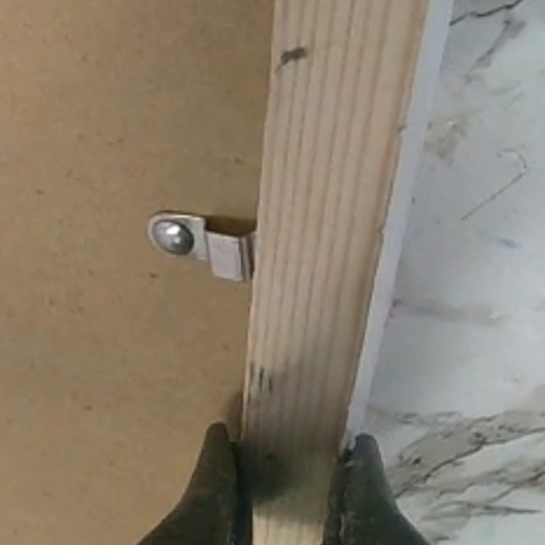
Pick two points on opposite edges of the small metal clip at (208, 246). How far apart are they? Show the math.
Real size ≈ 1.5 cm
Edges: (148, 233), (253, 257)
Apparent size = √((253 - 148)² + (257 - 233)²) = 108 px
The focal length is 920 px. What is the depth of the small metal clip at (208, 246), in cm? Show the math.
Depth = focal length × real size / apparent size = 920 × 1.5 / 108 = 12.8 cm
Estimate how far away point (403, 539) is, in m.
0.097
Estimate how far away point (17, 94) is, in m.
0.121
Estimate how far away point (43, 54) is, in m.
0.117
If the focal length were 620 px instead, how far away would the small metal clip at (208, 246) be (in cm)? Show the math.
Depth = focal length × real size / apparent size = 620 × 1.5 / 108 = 8.6 cm
